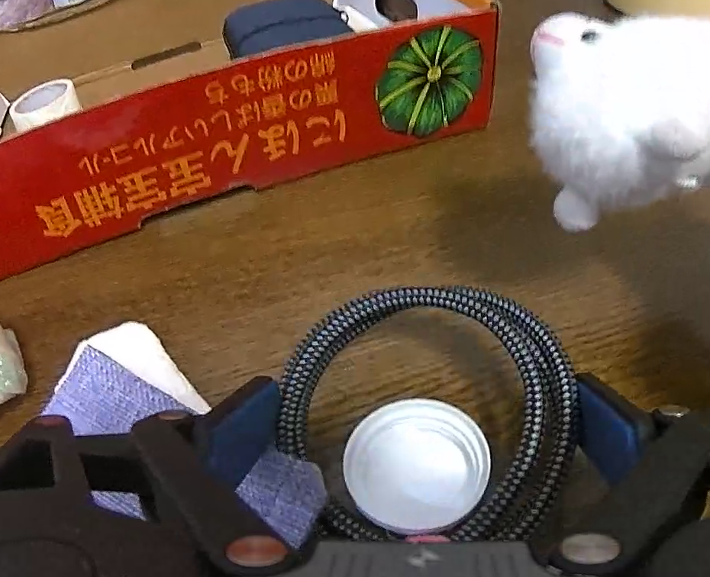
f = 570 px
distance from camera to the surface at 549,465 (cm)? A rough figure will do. 13
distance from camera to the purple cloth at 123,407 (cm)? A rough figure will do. 16
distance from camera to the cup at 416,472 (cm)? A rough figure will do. 15
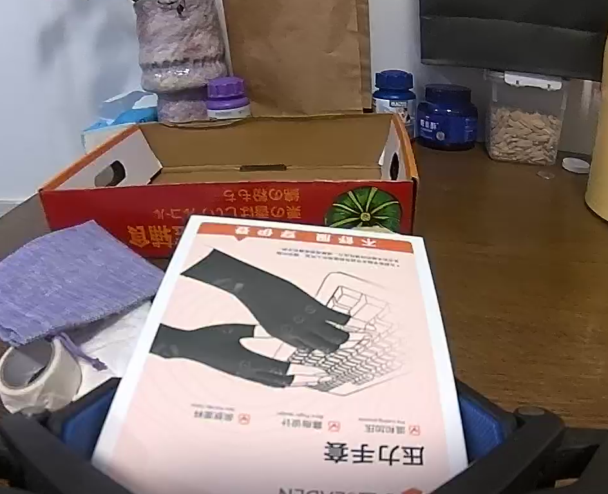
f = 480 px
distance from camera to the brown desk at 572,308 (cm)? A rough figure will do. 32
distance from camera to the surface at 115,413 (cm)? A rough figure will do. 10
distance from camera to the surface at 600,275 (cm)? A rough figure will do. 35
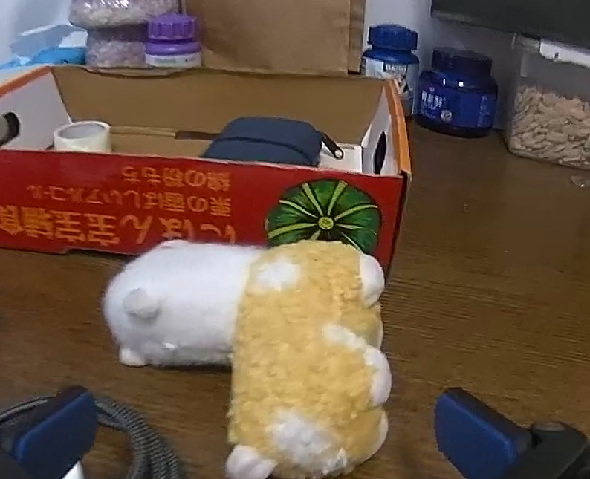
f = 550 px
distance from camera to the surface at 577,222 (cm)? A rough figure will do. 41
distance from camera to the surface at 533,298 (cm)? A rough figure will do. 31
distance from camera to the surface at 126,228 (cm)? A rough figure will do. 30
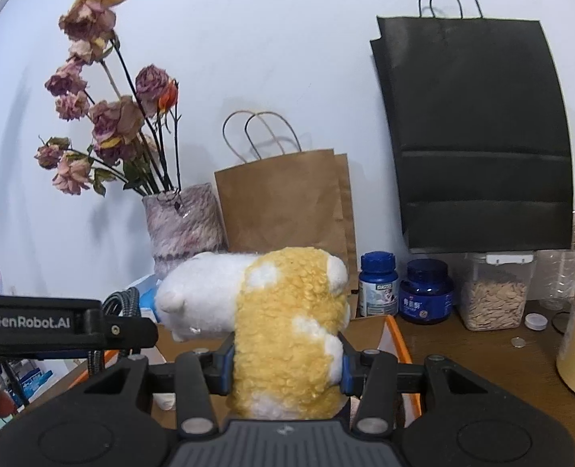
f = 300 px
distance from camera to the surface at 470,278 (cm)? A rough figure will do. 36
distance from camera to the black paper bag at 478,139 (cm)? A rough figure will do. 31
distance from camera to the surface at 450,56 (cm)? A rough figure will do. 30
